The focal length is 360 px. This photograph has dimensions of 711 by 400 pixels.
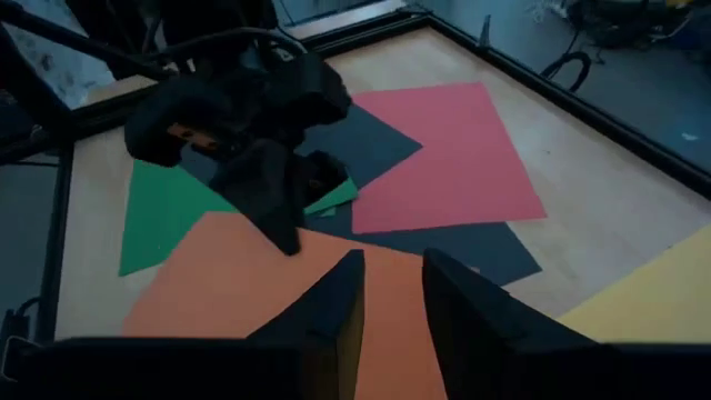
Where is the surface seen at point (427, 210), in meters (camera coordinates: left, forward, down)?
(-0.088, 0.445, 0.011)

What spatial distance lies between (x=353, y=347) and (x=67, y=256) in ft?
1.734

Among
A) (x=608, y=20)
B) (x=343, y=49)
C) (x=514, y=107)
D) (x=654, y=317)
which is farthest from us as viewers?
(x=608, y=20)

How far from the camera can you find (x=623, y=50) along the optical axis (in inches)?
83.18

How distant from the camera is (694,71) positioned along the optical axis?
190.3 cm

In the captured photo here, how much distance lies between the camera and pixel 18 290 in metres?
0.424

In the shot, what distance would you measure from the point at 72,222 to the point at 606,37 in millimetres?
2740

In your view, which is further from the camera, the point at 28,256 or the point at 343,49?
the point at 343,49

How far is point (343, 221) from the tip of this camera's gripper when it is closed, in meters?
0.340

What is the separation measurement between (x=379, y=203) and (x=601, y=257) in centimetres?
24.9

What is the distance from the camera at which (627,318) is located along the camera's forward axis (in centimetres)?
32.6

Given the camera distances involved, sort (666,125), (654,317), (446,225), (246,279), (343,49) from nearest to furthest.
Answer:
(246,279) < (654,317) < (446,225) < (343,49) < (666,125)

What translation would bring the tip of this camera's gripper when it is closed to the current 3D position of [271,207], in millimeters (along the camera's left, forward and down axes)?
(69, 143, -14)

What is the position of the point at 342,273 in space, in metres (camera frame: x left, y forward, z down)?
(0.003, 0.084, 0.017)

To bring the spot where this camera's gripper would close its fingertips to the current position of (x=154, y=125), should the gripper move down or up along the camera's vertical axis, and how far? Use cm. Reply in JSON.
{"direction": "up", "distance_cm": 6.4}

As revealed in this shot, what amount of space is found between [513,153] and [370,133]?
8.22 inches

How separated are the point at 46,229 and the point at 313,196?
404 mm

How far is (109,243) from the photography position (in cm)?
46.0

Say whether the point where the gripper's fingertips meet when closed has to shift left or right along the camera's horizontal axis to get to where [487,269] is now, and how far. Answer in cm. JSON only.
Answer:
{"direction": "right", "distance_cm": 12.8}

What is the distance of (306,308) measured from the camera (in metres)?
0.067

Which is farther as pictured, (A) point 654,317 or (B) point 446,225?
(B) point 446,225

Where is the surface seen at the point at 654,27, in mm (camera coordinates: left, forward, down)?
(-1706, 2038, -993)

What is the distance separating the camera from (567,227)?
0.403m

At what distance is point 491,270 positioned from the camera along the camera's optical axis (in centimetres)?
37.7

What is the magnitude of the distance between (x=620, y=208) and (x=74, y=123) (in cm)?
81.4

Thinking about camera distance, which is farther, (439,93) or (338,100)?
(439,93)

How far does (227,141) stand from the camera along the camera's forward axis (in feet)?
0.825
